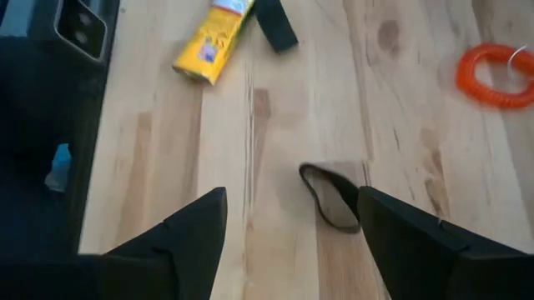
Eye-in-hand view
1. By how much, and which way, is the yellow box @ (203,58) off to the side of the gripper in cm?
I'd say 6.6 cm to the left.
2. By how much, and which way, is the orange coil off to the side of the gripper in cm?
I'd say 15.1 cm to the right.
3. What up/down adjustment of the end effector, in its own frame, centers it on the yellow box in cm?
A correction of 4.8 cm up.
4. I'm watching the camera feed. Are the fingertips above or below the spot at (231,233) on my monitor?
In the picture, the fingertips are above the spot at (231,233).
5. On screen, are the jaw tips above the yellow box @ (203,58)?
No.
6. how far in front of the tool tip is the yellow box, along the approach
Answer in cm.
Still 13.1 cm.
